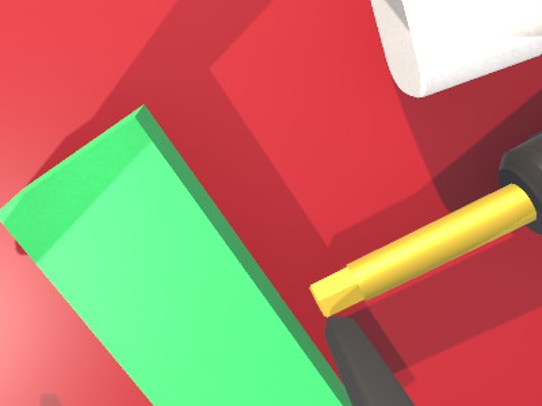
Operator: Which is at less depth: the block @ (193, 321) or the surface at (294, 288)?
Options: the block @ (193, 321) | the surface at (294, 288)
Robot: the block @ (193, 321)
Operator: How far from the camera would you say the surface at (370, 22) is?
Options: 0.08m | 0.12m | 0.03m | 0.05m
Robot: 0.12m
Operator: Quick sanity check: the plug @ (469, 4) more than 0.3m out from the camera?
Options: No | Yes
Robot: No
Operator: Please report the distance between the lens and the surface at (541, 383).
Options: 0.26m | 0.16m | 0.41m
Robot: 0.16m
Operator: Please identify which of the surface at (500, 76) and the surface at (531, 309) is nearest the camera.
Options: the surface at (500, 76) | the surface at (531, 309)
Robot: the surface at (500, 76)
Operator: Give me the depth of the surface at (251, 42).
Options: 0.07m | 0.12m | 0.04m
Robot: 0.12m
